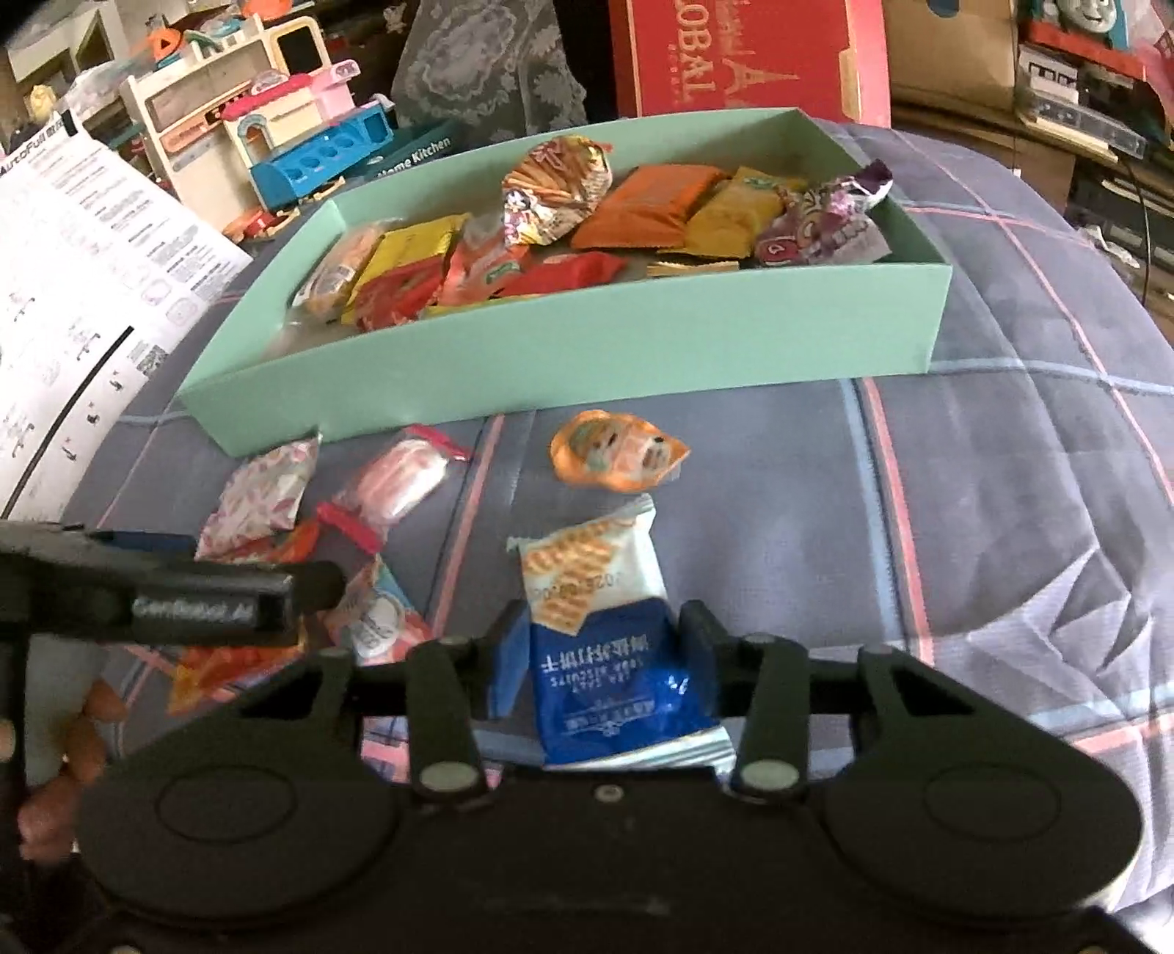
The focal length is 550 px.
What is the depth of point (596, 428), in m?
0.199
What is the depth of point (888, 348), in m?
0.206
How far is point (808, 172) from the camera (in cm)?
32.2
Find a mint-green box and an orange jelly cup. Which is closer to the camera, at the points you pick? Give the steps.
Mint-green box: at (660, 346), depth ≈ 21.2 cm
Orange jelly cup: at (615, 459), depth ≈ 19.1 cm
Compare the depths: 19.1 < 21.2
Closer: orange jelly cup
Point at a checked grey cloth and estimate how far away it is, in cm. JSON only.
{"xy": [990, 514], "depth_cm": 16.7}
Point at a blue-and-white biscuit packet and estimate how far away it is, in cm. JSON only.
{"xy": [598, 621], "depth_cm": 13.7}
